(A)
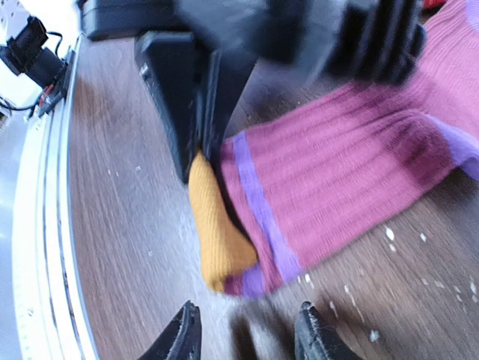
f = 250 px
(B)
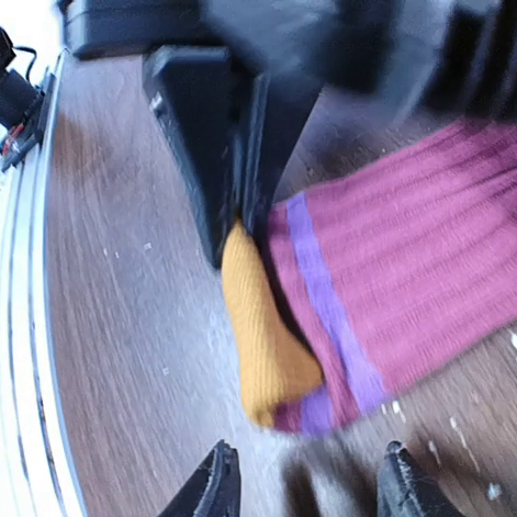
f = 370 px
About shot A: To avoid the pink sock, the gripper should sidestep left.
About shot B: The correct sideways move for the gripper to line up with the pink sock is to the right.
